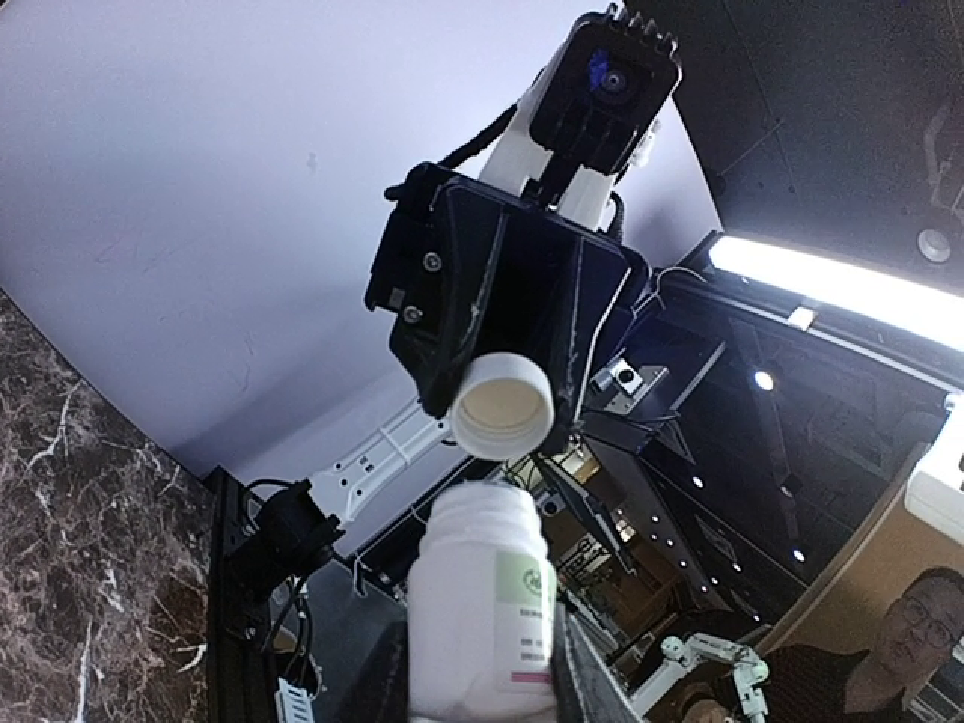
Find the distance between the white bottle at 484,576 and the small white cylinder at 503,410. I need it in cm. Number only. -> 5.0
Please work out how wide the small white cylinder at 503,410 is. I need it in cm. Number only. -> 2.4
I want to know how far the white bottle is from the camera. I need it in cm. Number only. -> 8.1
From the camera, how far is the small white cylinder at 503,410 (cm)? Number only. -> 12.5
